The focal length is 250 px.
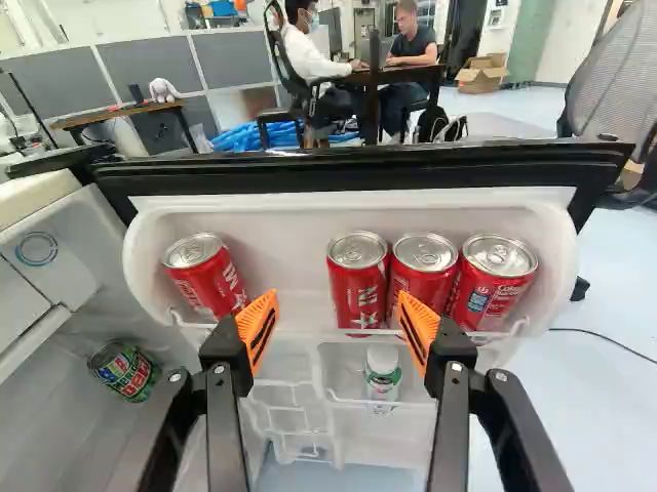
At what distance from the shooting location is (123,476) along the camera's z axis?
0.08m

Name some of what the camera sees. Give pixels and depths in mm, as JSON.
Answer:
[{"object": "open fridge door", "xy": [339, 171], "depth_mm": 210}, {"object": "green can", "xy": [127, 372], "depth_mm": 392}, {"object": "white-capped bottle", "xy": [383, 376], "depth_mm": 322}]

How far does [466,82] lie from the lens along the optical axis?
487.1 cm

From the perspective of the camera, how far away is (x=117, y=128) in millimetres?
2423

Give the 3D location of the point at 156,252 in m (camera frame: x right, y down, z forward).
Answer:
(-0.177, -0.002, 0.238)

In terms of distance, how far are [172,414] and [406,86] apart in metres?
2.83

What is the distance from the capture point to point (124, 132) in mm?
2469

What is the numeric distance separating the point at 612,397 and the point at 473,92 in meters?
5.94

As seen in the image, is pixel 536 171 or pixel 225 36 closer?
pixel 536 171

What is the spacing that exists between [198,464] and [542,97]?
648.7cm

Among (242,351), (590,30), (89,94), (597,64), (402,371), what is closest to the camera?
(242,351)

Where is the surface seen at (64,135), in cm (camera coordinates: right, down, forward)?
(-240.5, -104.4, 207.1)

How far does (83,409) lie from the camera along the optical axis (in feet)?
1.63

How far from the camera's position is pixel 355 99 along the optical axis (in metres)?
2.01

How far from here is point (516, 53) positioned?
486.8 centimetres

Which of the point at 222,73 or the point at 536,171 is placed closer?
the point at 536,171

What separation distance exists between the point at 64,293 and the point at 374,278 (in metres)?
0.38

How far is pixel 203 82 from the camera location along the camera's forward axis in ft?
8.93
